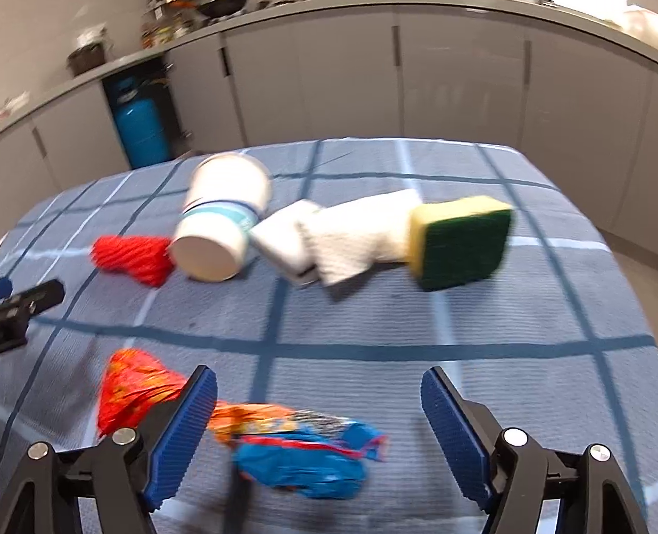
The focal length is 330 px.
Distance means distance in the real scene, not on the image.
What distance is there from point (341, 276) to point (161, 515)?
6.67 inches

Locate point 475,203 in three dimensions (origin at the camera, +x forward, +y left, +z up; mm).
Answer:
(191, -92, 41)

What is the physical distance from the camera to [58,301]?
168 millimetres

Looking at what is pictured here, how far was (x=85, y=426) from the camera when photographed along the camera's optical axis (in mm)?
145

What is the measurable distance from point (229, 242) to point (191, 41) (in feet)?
5.372

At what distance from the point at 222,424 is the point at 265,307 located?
9.7 cm

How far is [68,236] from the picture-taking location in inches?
13.34

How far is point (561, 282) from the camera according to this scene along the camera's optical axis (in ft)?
0.650

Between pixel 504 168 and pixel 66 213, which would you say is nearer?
pixel 504 168

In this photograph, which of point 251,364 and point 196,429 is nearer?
point 196,429

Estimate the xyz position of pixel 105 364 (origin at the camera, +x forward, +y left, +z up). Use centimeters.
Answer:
(18.3, 15.6, -6.6)

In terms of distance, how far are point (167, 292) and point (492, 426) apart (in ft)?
0.765

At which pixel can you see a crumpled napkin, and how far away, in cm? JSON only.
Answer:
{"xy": [359, 241], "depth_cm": 20.5}

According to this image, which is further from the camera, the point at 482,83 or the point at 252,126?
the point at 252,126

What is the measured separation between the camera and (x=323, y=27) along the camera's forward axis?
0.972 m

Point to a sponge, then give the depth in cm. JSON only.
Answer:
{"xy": [463, 241], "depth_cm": 18.6}

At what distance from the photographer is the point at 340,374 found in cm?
17.1

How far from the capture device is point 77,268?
27.8 cm

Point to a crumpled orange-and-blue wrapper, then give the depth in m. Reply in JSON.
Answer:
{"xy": [301, 448], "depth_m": 0.114}

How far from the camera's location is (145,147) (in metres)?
1.570
